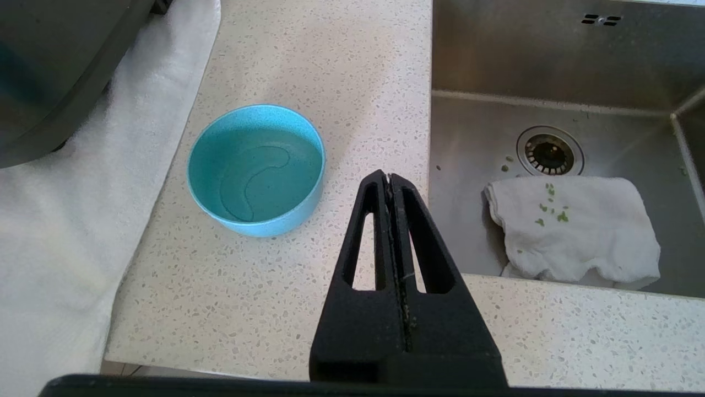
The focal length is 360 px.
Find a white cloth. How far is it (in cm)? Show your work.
Location: (573, 226)
Endpoints: (491, 219), (656, 235)
Apparent size = √((656 − 491)² + (235 − 219)²) = 166 px
Physical size ≈ 26.8 cm
Depth = focal length × physical size / apparent size = 360 × 26.8 / 166 = 58.1 cm
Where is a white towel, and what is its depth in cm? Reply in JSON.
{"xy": [83, 231], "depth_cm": 31.8}
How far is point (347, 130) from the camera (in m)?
0.372
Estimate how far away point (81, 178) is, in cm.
33.6
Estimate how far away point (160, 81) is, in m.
0.386
